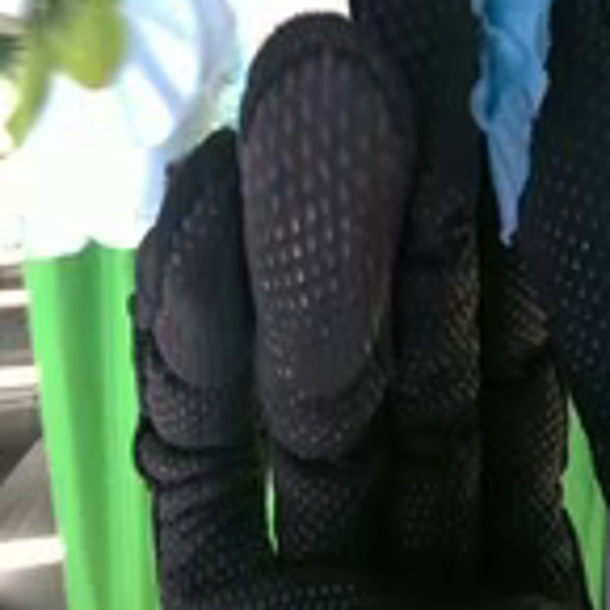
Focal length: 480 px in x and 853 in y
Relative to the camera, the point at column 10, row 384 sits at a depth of 3.84 metres.
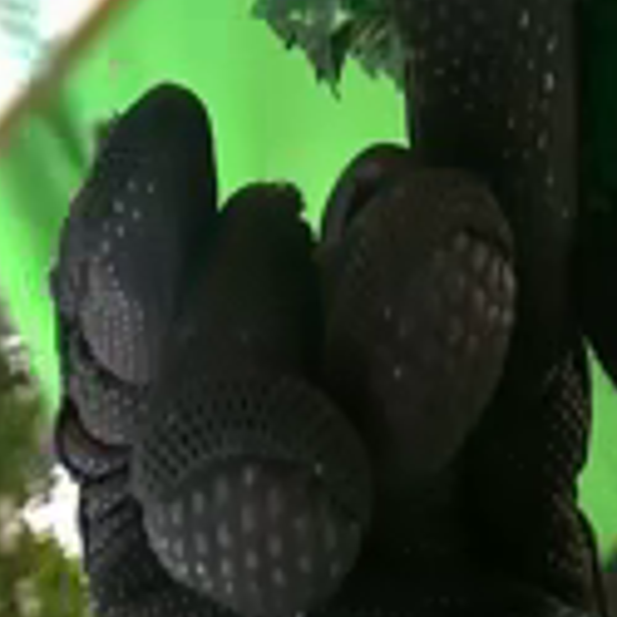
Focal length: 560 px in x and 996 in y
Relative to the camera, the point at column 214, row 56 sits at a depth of 1.28 metres.
